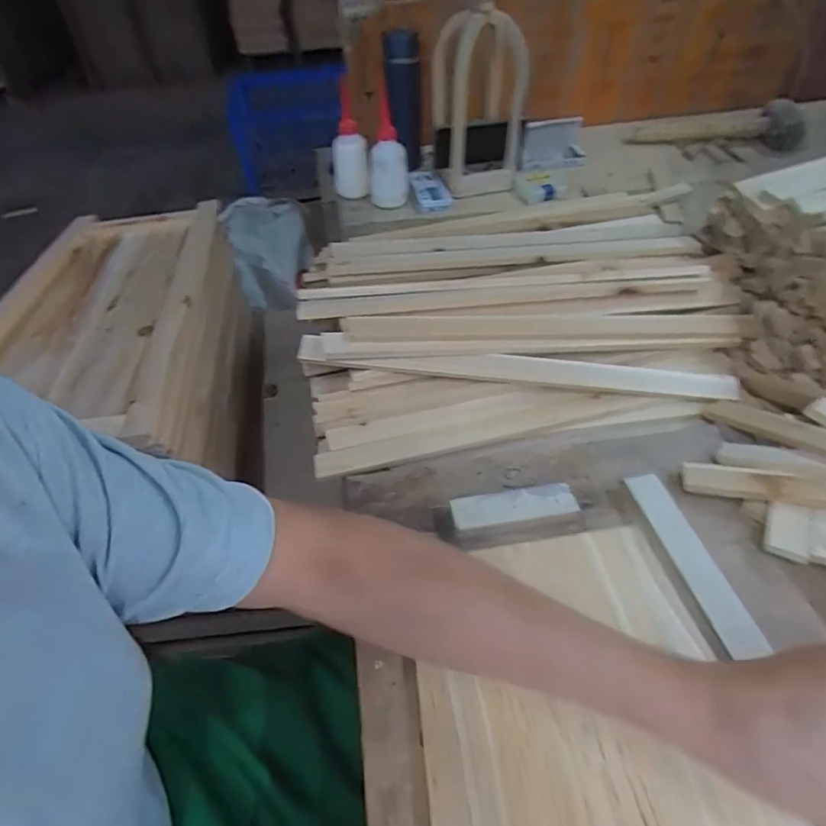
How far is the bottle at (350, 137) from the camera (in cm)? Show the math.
Opposite edges: (343, 75), (348, 199)
Physical size ≈ 21.1 cm
Size in pixels = √((348 − 343)² + (199 − 75)²) = 124 px
Focal length ≈ 520 px
Distance = focal length × physical size / size in pixels = 520 × 21.1 / 124 = 88.5 cm
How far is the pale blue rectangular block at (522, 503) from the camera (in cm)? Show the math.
Opposite edges: (452, 517), (575, 497)
Physical size ≈ 10.8 cm
Size in pixels = √((575 − 452)² + (517 − 497)²) = 125 px
Distance = focal length × physical size / size in pixels = 520 × 10.8 / 125 = 44.9 cm
